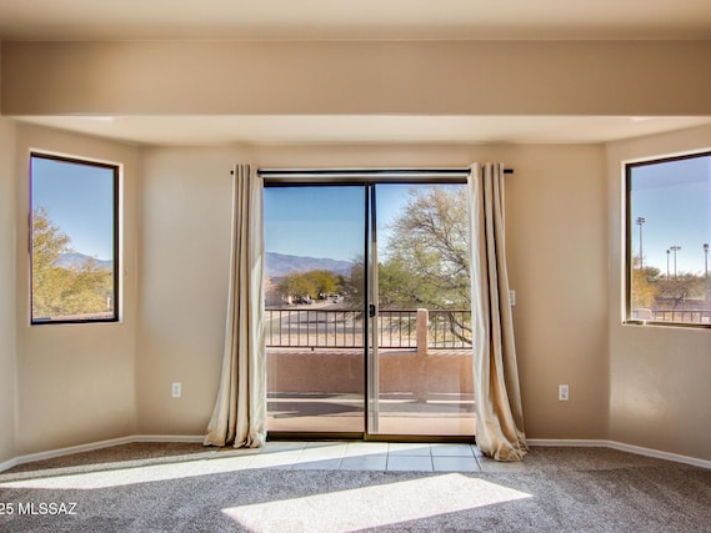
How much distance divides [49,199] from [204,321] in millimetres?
1366

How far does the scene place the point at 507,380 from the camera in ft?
11.5

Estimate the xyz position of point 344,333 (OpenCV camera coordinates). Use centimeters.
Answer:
(-9, 52, 374)

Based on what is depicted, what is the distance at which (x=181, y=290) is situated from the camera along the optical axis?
3.78 metres

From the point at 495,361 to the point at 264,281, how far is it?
1.81m

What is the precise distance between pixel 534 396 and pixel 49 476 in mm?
3297

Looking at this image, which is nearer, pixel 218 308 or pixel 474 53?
pixel 474 53

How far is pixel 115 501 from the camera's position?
2.76 meters

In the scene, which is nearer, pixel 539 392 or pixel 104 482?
pixel 104 482

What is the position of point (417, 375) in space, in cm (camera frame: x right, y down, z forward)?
(48, 83, 369)

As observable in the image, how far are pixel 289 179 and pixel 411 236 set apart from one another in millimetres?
1041

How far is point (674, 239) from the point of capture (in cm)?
332

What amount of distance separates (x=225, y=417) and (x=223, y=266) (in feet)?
3.68

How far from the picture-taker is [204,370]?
3.75m

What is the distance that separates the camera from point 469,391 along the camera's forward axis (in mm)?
3669

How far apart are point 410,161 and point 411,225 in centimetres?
48

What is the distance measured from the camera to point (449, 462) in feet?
10.8

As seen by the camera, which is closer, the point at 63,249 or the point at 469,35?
the point at 469,35

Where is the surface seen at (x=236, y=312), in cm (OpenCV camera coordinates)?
(-87, 34, 361)

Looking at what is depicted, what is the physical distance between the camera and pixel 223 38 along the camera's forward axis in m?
3.02

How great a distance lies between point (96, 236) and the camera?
366cm
